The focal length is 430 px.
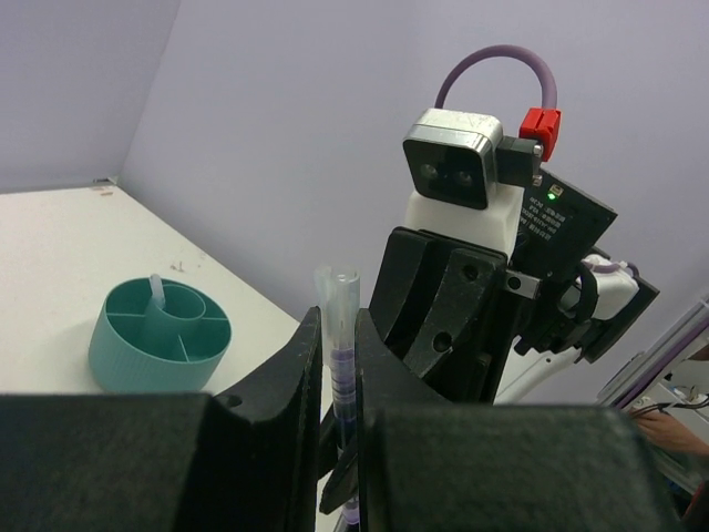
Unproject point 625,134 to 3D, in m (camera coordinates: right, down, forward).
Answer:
(0.393, -0.201, 0.637)

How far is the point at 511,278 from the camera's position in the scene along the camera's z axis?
20.0 cm

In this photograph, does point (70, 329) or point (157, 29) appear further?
point (157, 29)

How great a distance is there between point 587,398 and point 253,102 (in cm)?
80.7

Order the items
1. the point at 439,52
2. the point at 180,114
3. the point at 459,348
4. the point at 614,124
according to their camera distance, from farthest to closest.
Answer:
the point at 180,114 → the point at 439,52 → the point at 614,124 → the point at 459,348

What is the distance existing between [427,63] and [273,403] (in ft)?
2.401

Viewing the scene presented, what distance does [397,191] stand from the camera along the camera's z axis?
76.5 cm

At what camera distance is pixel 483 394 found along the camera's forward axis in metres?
0.215

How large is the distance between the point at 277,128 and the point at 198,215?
10.04 inches

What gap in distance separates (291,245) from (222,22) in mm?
429

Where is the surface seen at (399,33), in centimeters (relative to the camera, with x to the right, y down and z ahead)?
(6.2, -38.5, 70.2)

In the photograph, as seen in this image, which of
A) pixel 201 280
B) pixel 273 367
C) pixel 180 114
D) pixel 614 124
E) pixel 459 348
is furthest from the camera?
pixel 180 114

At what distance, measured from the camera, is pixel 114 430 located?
0.108 feet

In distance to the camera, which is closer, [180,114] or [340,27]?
[340,27]

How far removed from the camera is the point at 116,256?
699 millimetres

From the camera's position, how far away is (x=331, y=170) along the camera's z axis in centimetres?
79.1

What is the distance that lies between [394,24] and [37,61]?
1.813 ft

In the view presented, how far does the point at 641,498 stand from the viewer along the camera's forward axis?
0.031 m

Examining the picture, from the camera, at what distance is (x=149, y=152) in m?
0.900

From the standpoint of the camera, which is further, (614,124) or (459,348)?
(614,124)

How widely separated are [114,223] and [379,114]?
51.0 cm

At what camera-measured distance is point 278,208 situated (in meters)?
0.840

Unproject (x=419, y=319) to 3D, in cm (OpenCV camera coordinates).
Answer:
(2.9, 2.5, 21.5)
